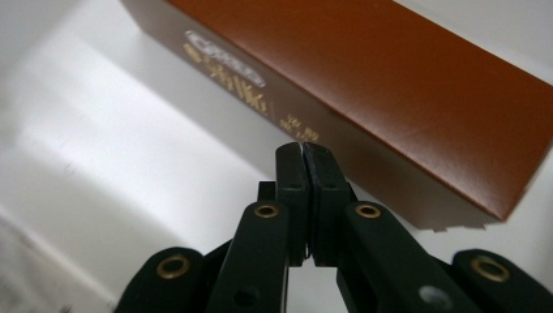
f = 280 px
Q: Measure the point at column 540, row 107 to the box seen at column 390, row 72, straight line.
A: Roughly 4.6 centimeters
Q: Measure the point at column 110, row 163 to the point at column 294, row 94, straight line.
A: Roughly 10.2 centimeters
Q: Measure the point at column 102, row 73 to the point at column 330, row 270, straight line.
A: Roughly 15.8 centimeters
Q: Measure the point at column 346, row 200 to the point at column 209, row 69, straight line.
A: Roughly 9.8 centimeters
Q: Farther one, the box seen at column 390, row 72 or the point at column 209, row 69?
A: The point at column 209, row 69
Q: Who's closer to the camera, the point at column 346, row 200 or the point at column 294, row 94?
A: The point at column 346, row 200
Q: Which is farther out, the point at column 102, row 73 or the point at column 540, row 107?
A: The point at column 102, row 73
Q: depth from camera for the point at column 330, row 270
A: Roughly 12.4 centimeters
